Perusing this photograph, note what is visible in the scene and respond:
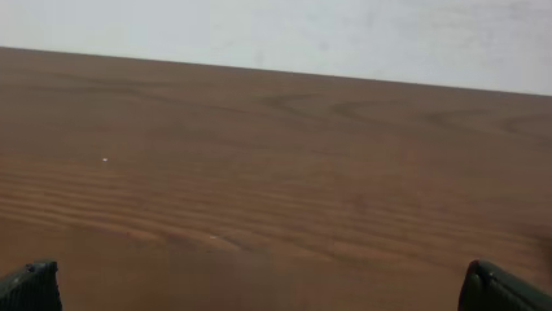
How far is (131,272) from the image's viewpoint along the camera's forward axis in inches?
11.86

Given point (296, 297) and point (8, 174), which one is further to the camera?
point (8, 174)

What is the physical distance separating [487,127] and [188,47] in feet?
1.360

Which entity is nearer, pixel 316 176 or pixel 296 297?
pixel 296 297

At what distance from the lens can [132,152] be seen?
421mm

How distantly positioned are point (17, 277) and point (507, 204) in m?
0.417

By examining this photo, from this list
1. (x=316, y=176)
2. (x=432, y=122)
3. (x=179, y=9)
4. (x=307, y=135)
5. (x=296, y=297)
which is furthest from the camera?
(x=179, y=9)

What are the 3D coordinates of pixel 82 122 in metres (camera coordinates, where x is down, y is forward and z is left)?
(-0.037, 0.461, 0.218)

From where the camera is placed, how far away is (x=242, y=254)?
0.324 metres

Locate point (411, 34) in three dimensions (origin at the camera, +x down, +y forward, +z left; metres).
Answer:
(-0.166, 0.576, -0.184)

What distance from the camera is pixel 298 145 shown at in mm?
457

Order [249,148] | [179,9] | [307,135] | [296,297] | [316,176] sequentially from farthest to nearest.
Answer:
1. [179,9]
2. [307,135]
3. [249,148]
4. [316,176]
5. [296,297]

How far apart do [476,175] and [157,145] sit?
0.328 metres

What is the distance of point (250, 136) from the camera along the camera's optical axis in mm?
464

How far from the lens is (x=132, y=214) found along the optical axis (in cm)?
34.9

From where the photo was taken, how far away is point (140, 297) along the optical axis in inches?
11.22

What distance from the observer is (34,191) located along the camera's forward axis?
36.1cm

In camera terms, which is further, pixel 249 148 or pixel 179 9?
pixel 179 9

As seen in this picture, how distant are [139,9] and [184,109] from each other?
0.190 metres

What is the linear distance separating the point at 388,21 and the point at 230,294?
0.430 meters

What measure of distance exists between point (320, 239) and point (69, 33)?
1.641 ft

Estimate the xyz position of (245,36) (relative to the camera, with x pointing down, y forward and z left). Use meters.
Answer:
(-0.169, 0.592, 0.044)

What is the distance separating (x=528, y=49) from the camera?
1.895ft
